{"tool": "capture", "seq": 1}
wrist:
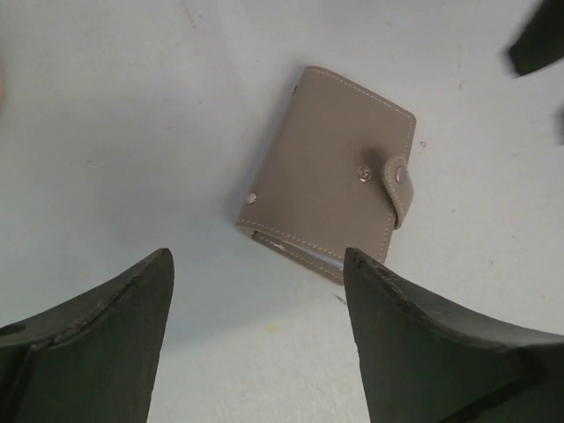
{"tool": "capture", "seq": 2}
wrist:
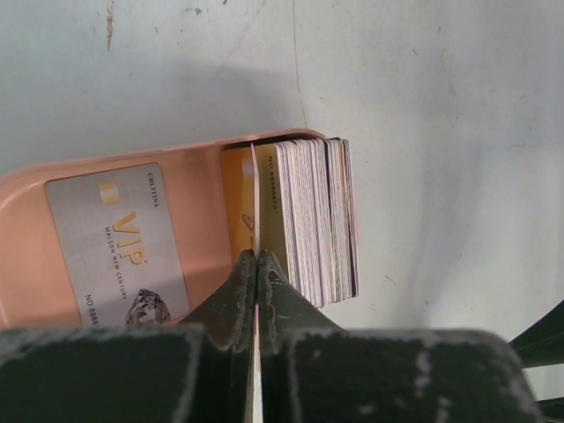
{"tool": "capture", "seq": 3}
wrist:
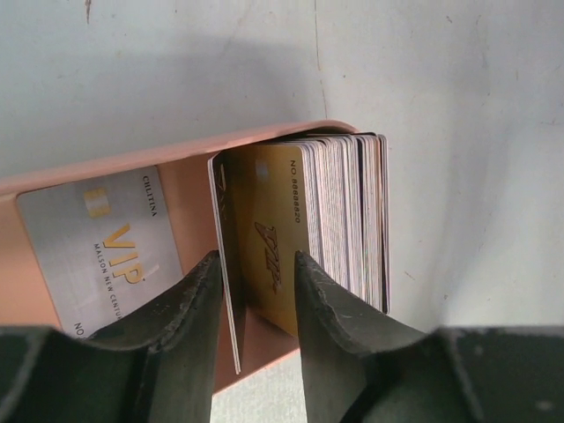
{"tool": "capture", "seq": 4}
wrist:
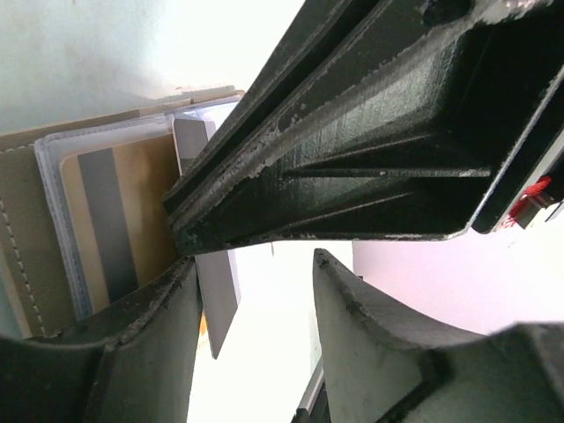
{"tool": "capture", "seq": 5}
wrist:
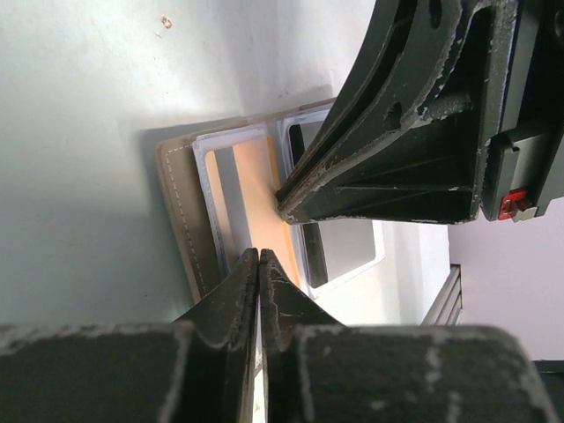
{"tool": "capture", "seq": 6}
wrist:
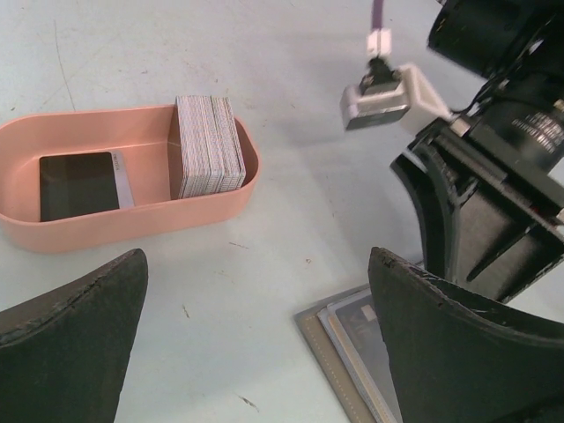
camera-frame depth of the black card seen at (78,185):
0.283 meters
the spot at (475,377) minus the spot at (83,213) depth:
-0.192 meters
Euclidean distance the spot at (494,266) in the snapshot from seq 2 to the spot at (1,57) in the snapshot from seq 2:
0.439 meters
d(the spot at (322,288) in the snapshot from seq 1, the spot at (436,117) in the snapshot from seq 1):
0.140 meters
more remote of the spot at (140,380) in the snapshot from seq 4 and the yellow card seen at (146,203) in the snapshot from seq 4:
the yellow card seen at (146,203) in the snapshot from seq 4
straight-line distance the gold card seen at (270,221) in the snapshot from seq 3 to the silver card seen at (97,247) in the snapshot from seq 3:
0.075 meters
